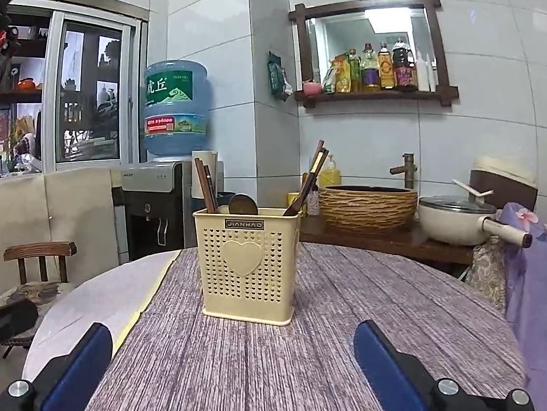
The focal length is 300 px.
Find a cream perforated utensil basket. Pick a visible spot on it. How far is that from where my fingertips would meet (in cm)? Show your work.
Where the fingertips would meet: at (234, 321), depth ≈ 12.9 cm
Cream perforated utensil basket: at (246, 253), depth ≈ 39.5 cm
Ahead = object depth − fingertip depth = 39.5 − 12.9 = 26.6 cm
Right of the fingertips ≈ 1.9 cm
Down from the fingertips ≈ -1.6 cm
Total distance = √(ahead² + right² + down²) = √(26.6² + 1.9² + (-1.6)²) = 26.7 cm
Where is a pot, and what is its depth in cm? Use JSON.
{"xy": [456, 222], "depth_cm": 68.0}
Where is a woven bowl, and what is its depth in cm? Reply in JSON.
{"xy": [364, 209], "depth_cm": 88.8}
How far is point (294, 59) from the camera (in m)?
1.30
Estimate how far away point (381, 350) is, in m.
0.09
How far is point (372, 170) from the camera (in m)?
1.22
